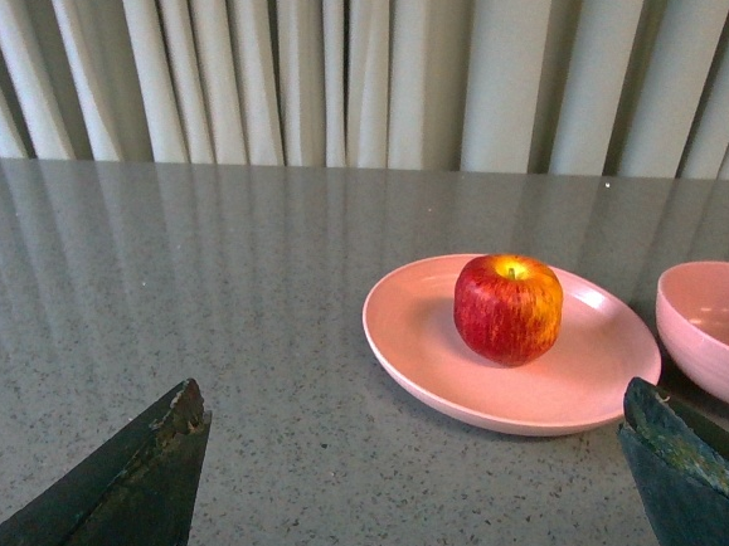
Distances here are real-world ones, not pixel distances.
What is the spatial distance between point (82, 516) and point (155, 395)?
0.264m

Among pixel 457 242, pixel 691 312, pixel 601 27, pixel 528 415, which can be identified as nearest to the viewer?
pixel 528 415

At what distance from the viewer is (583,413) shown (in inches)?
11.57

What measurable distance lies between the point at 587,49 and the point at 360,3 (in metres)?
0.293

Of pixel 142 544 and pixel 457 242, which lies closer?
pixel 142 544

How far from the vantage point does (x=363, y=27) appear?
615mm

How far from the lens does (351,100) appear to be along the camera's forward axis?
2.206ft

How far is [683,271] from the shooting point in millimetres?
362

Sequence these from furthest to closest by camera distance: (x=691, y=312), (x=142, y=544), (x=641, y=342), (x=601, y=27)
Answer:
(x=601, y=27) → (x=691, y=312) → (x=641, y=342) → (x=142, y=544)

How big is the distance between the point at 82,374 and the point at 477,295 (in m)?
0.259

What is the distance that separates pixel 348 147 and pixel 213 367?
0.461 meters

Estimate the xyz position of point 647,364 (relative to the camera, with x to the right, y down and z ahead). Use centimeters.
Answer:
(17.5, 5.6, 30.9)

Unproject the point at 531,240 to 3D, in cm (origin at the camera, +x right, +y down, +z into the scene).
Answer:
(17.7, -3.4, 53.2)

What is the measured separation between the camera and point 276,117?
2.283ft

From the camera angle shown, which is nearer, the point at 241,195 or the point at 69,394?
the point at 69,394

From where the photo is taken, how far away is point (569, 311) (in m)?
0.386

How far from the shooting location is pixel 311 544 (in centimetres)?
22.5

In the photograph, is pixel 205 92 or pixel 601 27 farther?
pixel 205 92

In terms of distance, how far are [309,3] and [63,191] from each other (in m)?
0.381

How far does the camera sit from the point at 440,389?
312mm

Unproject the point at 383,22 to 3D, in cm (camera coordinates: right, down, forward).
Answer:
(2.3, -30.7, 61.5)

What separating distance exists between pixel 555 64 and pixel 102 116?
621mm

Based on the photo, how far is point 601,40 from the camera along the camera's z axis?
62.7 cm
